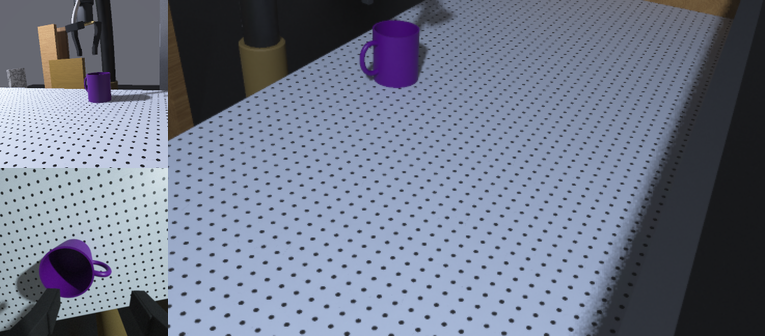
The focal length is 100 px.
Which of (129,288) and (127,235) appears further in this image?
(129,288)

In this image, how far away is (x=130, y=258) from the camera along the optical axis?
0.836 feet

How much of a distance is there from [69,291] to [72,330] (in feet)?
5.019

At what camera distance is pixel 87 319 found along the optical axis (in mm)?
1316

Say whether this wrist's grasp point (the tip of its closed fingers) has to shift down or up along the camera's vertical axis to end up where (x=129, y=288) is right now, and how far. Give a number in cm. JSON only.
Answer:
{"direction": "down", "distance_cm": 5.5}

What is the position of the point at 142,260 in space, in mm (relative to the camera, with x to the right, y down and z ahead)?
(143, 22, 255)

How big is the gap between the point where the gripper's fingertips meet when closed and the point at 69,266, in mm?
174

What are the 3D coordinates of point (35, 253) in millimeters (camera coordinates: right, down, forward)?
(-121, 3, 258)

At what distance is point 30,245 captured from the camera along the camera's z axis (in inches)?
9.99

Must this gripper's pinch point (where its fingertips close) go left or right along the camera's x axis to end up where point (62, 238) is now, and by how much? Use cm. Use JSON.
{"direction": "left", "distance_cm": 6.1}

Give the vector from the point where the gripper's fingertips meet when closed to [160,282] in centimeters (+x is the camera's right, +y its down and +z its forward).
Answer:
(18.7, 3.8, 17.5)

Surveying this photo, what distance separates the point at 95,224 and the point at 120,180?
0.101 m

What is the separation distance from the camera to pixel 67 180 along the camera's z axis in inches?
8.65

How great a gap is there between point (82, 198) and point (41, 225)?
113 mm

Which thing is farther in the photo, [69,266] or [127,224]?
[69,266]

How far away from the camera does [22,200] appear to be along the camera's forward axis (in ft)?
0.757

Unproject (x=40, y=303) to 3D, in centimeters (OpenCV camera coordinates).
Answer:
(-3.0, 3.6, 7.3)

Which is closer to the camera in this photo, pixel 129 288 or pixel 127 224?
pixel 127 224

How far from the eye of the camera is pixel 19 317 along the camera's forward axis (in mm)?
303

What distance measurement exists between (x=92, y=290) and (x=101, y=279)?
0.128 feet

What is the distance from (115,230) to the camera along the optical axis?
0.789 ft

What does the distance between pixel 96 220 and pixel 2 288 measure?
30.5 cm

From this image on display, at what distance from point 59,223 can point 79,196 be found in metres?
0.073

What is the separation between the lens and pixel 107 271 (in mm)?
181

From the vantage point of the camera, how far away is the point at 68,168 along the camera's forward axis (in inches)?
8.44
